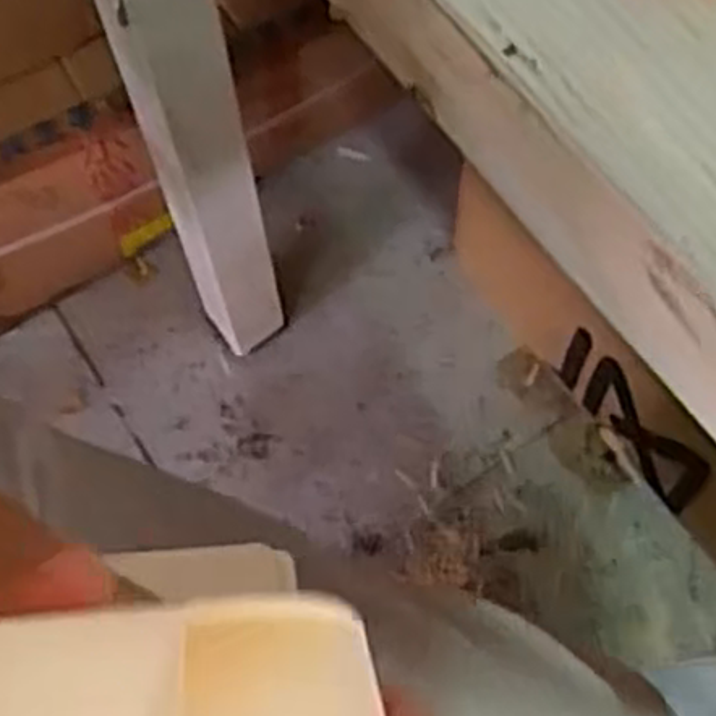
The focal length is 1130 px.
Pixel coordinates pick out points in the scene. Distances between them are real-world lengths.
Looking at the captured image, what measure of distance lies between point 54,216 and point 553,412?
0.428 m

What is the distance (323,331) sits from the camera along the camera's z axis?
95.8 centimetres

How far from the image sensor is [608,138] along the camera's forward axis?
20.7 cm

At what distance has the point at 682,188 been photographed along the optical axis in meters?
0.203

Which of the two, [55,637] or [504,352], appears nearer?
[55,637]

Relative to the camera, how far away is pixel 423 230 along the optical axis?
1004 mm

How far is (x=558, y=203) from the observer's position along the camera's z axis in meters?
0.226

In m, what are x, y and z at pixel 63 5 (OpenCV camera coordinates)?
(-0.194, -0.232, 0.723)

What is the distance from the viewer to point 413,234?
1005mm

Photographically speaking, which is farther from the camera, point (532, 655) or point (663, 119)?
point (532, 655)

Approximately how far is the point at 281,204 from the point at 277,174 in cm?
2.9

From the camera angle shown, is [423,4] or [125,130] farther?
[125,130]

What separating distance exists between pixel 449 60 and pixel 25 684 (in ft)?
0.478

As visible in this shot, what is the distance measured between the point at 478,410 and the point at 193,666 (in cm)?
75.2

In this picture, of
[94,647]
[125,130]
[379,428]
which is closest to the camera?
[94,647]

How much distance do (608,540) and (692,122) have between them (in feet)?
2.429

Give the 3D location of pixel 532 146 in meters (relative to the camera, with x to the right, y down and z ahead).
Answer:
(0.034, -0.042, 0.222)

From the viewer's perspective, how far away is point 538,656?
385mm

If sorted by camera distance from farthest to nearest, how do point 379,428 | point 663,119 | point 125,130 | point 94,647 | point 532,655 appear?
point 379,428
point 125,130
point 532,655
point 663,119
point 94,647

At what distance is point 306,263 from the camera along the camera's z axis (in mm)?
1019

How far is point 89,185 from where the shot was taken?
2.720ft

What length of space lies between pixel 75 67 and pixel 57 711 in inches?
26.98

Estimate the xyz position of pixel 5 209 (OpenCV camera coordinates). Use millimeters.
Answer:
(-253, -107, 806)
